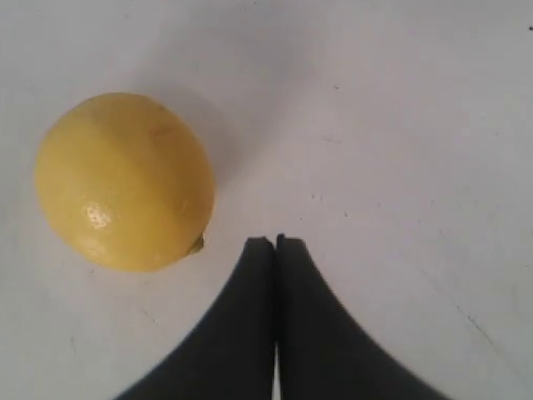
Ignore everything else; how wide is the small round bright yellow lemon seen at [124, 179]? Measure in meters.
0.056 meters
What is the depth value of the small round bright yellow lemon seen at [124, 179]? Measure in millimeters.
161 millimeters
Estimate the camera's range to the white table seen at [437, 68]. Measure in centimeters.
25.5 centimeters
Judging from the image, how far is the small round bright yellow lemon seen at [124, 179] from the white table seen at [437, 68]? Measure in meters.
0.166 meters
